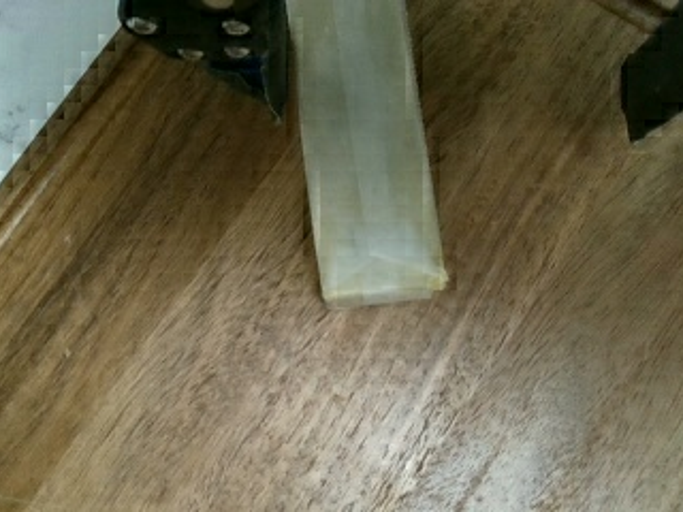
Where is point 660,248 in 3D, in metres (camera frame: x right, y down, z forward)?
(0.094, -0.002, 0.199)

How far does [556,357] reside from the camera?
0.194 m

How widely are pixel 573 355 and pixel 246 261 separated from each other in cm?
10.0

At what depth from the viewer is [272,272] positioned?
0.198 meters

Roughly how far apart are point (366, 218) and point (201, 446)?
82 mm

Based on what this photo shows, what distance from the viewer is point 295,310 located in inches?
7.73

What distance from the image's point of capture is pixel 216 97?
20.6cm

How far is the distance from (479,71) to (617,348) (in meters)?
0.093

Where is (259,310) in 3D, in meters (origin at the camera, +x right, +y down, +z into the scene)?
(-0.025, 0.016, 0.196)

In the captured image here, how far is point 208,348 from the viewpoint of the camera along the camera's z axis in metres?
0.195

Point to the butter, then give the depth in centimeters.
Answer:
(372, 161), 18.3 centimeters

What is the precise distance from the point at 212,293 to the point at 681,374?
13.8 centimetres

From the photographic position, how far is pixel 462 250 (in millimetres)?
199

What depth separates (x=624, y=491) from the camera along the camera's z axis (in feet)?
0.619

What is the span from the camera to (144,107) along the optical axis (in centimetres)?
20.6

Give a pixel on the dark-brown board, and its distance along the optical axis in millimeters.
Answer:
(180, 374), 194 millimeters
